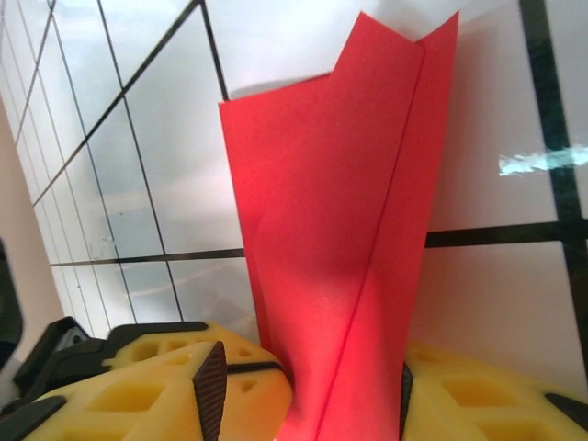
[request] Which direction and how far sideways to align the fingertips with the red sheet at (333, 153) in mm? Positive means right.
[reply] 8
[request] Compute the up-down displacement of the red sheet from the gripper's pointing axis in the gripper's frame. [mm] Use signs: + is up.
[reply] 47
[request] gripper pushed 40 mm where it points... still short of the red sheet?
[reply] no
